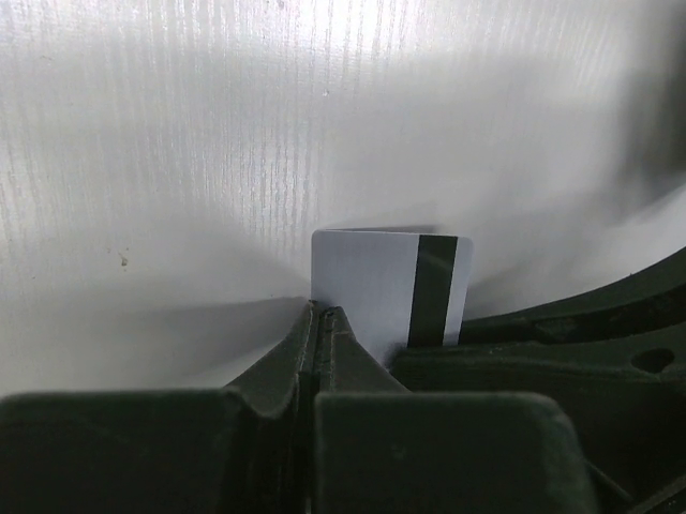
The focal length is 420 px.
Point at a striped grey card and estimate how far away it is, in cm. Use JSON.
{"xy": [399, 283], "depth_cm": 14.9}
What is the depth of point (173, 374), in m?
0.135
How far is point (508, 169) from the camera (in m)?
0.165
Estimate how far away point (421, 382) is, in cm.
15.0
